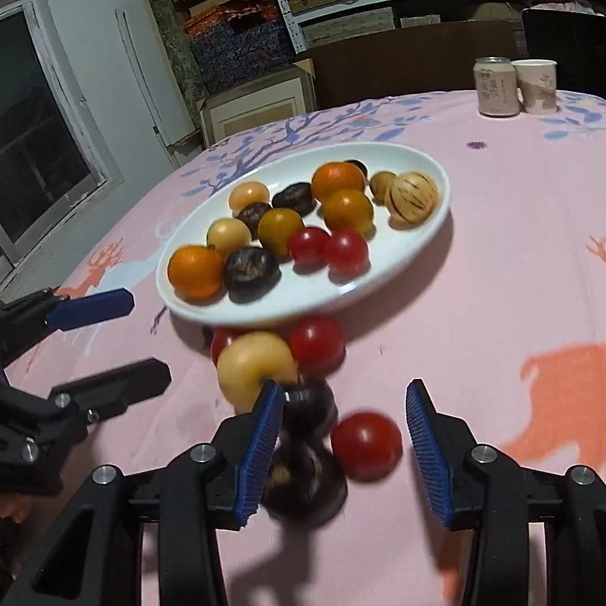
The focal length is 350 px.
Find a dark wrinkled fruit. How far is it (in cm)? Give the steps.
Location: (251, 272)
Opposite edges: (224, 282), (278, 262)
Apparent size = √((278 − 224)² + (282 − 262)²) = 58 px
Real size ≈ 4.2 cm
Distance from the camera = focal length × real size / apparent size = 350 × 4.2 / 58 = 25.3 cm
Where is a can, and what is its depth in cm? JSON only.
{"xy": [493, 73], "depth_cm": 37.6}
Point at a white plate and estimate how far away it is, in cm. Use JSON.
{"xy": [378, 159], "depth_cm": 32.5}
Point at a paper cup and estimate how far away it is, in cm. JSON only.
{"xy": [537, 75], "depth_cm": 35.9}
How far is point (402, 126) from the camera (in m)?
0.464
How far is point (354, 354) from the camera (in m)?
0.196
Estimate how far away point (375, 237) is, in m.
0.258
